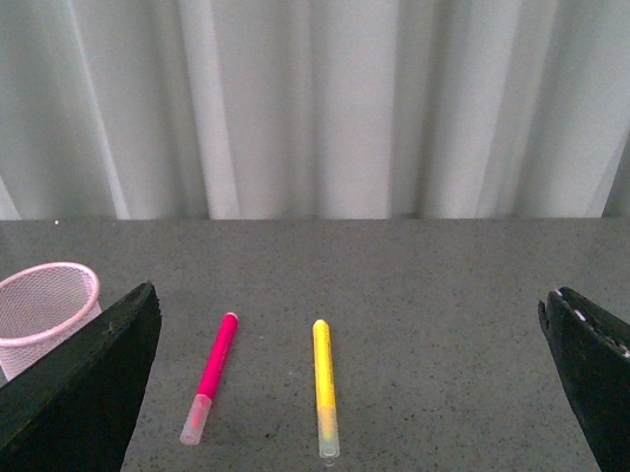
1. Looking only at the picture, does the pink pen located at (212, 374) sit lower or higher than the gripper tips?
Lower
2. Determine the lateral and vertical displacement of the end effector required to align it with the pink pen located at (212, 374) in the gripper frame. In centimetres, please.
9.0 cm to the left, 27.2 cm down
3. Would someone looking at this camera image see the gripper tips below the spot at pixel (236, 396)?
No
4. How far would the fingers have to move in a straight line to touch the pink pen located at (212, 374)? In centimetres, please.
Around 34.9 cm
